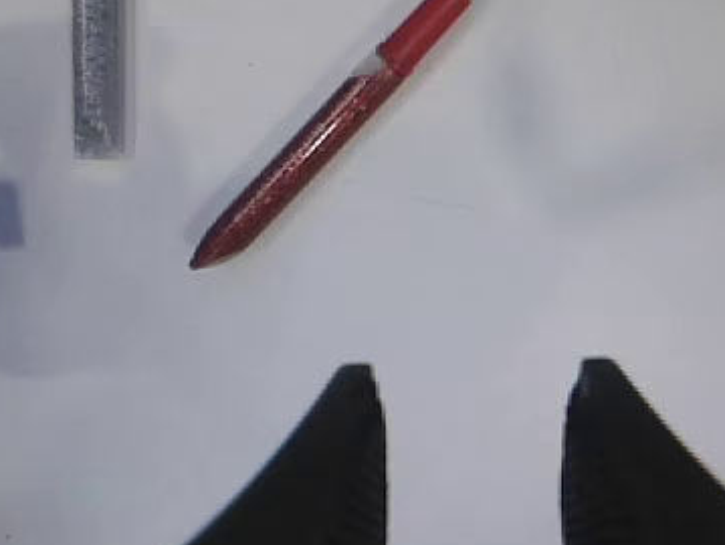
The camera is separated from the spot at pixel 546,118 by 31cm.
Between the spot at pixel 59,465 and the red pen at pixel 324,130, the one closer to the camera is the red pen at pixel 324,130.
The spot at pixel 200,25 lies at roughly 34cm from the camera.
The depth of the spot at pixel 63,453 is 39cm.
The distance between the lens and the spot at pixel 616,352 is 32cm.
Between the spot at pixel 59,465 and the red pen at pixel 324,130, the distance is 17cm.
